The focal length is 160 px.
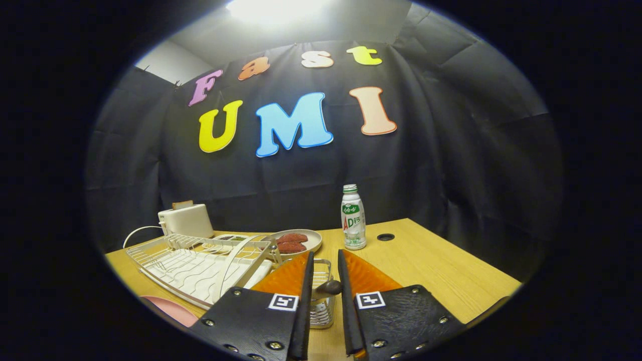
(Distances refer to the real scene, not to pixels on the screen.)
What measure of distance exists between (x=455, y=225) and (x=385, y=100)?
2.384ft

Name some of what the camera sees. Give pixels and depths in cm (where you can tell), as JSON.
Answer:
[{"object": "spoon", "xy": [328, 287]}, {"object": "white dish rack", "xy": [200, 263], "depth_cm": 29.4}]

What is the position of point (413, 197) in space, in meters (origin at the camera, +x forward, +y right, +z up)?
(0.618, 0.368, -0.051)

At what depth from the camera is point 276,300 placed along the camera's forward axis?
0.061 m

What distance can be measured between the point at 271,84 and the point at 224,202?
709 mm

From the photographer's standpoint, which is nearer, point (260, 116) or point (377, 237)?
point (377, 237)

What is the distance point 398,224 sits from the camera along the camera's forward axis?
1.701 ft

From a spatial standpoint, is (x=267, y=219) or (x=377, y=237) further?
(x=267, y=219)

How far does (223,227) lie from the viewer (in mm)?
651

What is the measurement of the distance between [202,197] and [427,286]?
0.921m

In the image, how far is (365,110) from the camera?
61.7 cm

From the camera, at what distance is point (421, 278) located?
207 mm

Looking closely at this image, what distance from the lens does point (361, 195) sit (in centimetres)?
61.0

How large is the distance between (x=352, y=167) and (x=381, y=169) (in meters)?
0.114

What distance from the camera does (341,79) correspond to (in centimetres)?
62.9

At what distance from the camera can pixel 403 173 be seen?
0.610 meters

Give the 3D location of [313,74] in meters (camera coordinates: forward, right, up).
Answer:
(0.637, -0.063, 0.651)

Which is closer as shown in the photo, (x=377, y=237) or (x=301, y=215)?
(x=377, y=237)
